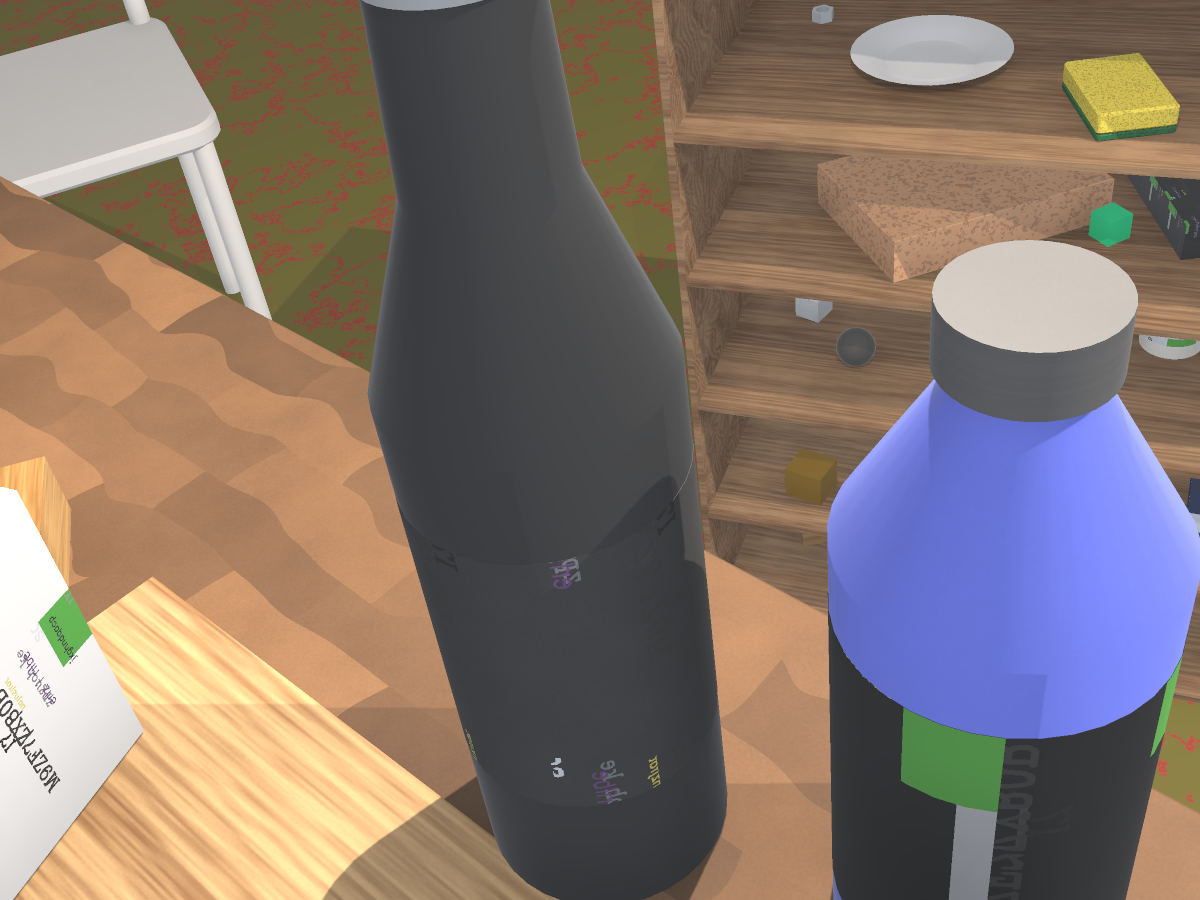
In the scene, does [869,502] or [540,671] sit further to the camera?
[540,671]

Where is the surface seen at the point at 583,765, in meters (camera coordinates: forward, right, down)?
(0.290, -0.003, 0.067)

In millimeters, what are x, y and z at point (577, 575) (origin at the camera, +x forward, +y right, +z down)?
(255, -4, 23)

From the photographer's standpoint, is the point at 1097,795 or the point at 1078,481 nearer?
the point at 1078,481

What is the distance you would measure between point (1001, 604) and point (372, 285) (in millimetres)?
2065

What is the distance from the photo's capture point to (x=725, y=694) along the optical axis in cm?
37.1

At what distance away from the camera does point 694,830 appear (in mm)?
322

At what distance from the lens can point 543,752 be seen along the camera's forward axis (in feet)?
0.95

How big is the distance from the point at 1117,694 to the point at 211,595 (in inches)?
11.22

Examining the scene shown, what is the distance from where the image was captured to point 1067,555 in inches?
8.45

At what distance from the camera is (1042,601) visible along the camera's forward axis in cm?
21.6

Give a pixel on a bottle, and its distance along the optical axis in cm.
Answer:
(1006, 600), 21.7 cm

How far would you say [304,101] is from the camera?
109.09 inches

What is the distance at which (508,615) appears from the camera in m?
0.26

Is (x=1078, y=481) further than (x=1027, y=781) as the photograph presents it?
No

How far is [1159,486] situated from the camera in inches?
8.84

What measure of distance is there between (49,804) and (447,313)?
204mm

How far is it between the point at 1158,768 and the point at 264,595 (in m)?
1.18
